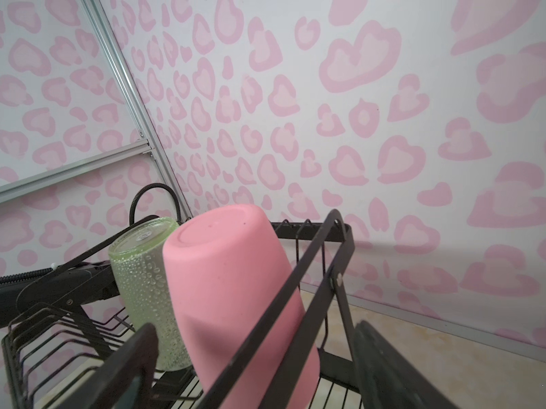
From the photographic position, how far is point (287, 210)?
1.603ft

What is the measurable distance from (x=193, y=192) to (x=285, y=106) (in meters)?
0.420

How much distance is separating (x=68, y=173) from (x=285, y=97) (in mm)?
536

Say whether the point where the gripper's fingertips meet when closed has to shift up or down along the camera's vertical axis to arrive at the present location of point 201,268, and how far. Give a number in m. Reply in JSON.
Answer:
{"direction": "up", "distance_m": 0.024}

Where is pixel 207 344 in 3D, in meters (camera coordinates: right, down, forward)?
(-0.031, 0.060, 0.103)

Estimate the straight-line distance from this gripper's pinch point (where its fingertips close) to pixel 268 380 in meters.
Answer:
0.030

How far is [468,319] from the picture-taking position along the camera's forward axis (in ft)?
1.185

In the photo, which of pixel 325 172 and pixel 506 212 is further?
pixel 325 172

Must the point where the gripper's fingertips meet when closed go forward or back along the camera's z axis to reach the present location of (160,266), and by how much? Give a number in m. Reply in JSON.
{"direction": "forward", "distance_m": 0.061}

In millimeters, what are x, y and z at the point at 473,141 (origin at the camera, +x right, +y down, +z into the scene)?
(223, -66, 278)

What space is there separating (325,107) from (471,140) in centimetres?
17.9

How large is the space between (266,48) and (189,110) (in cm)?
25.9

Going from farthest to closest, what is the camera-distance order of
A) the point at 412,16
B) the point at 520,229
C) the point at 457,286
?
the point at 457,286, the point at 520,229, the point at 412,16

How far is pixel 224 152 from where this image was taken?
0.534 meters

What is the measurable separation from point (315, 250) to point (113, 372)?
0.100m

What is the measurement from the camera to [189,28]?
0.449 meters

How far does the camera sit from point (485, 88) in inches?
10.09

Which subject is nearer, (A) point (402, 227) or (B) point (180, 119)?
(A) point (402, 227)

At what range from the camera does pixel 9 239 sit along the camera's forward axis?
46.1 centimetres

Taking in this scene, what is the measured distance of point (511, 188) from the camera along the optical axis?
0.277 meters

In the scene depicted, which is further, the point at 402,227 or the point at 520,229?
the point at 402,227

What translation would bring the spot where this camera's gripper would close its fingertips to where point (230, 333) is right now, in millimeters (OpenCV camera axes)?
(-10, 3, 7)

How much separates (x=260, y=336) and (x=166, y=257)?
0.186 ft

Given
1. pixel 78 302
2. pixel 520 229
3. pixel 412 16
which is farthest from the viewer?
pixel 520 229

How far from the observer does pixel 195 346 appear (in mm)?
106

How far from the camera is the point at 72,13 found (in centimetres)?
54.2

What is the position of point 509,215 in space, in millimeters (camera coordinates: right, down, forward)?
(268, 11, 286)
